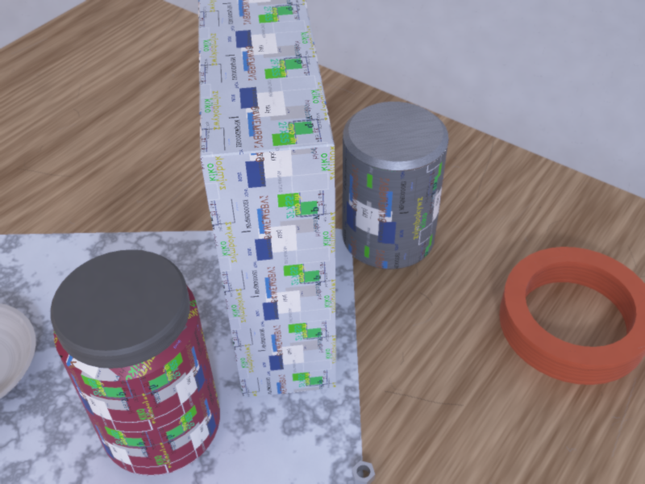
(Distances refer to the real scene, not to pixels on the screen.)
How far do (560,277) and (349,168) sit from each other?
0.605 feet

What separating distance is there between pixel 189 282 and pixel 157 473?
0.159 metres

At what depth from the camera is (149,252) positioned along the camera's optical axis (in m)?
0.421

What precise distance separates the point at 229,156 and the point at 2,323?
0.931 feet

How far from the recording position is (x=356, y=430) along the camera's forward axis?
49.4 centimetres

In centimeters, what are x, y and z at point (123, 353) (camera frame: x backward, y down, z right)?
(-37.8, 5.6, -9.9)

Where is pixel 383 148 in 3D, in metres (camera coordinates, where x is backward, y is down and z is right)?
(-0.515, -0.064, 0.041)

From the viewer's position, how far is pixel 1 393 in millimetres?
495

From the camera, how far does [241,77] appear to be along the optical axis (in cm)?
39.5

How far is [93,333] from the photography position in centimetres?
38.5

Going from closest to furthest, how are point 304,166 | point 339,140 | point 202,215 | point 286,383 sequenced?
point 304,166 < point 286,383 < point 202,215 < point 339,140

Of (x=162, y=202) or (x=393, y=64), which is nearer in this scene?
(x=162, y=202)

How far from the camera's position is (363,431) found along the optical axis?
0.494 m

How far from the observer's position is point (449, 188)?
64.8 centimetres

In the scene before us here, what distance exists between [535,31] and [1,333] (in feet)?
5.553

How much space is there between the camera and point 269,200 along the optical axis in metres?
0.378

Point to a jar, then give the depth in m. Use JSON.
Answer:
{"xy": [138, 360], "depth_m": 0.385}

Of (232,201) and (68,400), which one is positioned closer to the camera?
(232,201)
